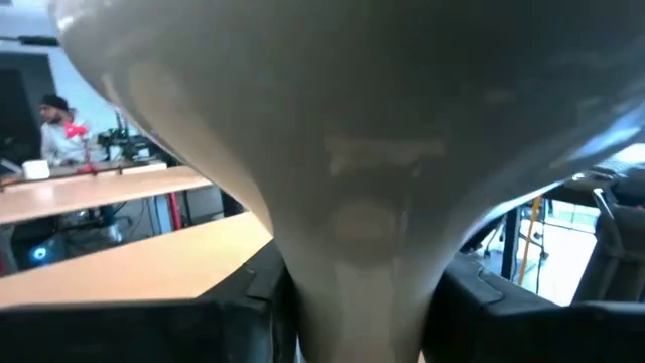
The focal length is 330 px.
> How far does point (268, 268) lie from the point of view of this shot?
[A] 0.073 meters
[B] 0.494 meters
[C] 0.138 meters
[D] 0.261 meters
A
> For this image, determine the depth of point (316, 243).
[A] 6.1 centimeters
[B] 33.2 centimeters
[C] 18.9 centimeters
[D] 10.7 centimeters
A
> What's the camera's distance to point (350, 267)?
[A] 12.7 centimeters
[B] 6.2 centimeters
B
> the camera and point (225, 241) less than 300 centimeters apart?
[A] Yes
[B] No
A
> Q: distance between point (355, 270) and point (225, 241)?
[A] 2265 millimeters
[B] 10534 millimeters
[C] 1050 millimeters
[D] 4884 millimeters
C
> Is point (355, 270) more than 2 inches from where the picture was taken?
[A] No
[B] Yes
B
